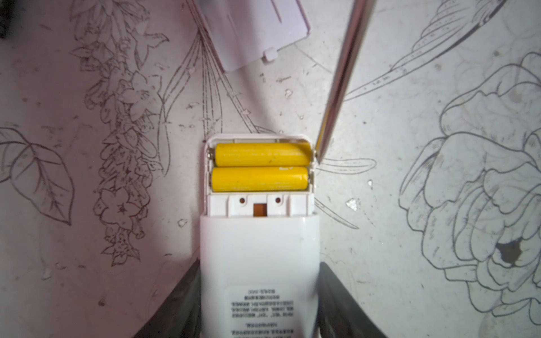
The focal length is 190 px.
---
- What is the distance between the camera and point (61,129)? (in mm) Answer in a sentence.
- I'd say 93 mm.
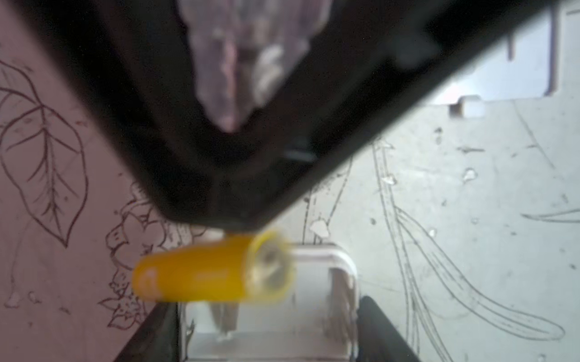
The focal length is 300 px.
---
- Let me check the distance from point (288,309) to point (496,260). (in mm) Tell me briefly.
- Around 66 mm, point to point.
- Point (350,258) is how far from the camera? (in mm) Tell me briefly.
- Roughly 100 mm.
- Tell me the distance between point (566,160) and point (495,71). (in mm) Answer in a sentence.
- It comes to 34 mm.
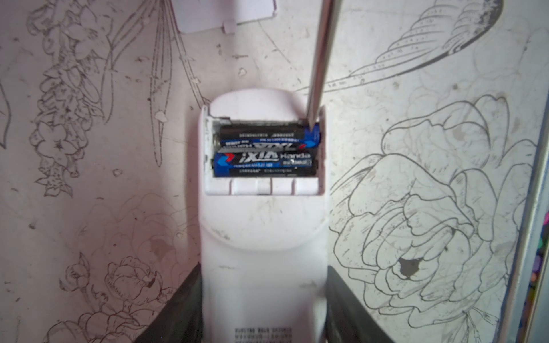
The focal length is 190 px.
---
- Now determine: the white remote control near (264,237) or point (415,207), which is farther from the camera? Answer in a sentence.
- I'd go with point (415,207).
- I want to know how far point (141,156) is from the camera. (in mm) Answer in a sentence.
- I'd say 102 mm.
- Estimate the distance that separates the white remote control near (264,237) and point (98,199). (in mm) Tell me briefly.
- Around 95 mm.
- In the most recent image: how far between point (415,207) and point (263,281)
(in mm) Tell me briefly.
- Close to 102 mm.
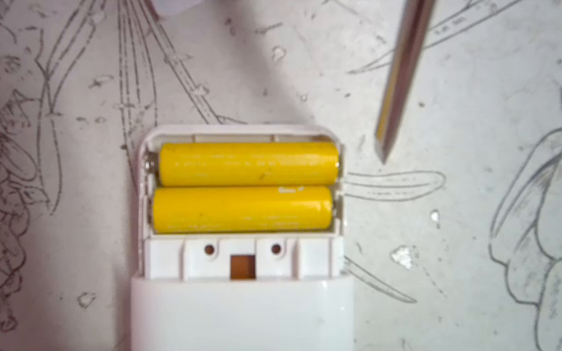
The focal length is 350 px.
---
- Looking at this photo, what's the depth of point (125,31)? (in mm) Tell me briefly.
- Roughly 93 mm.
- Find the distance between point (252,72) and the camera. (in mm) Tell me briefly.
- Roughly 99 mm.
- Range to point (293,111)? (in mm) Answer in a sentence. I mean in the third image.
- It's roughly 80 mm from the lens.
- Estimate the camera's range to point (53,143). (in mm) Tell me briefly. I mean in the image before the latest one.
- 99 mm.
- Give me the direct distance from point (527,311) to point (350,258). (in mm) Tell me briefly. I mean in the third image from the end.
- roughly 58 mm
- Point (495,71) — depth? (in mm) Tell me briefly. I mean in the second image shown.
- Around 88 mm.
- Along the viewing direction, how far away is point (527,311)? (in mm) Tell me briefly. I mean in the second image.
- Roughly 107 mm from the viewpoint.
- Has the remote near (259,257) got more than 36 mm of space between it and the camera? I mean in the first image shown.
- Yes
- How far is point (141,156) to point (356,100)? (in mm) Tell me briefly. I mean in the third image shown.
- Close to 118 mm.
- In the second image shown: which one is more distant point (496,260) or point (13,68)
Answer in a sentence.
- The more distant is point (496,260).
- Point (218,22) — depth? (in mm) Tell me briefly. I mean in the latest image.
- Depth: 97 mm.
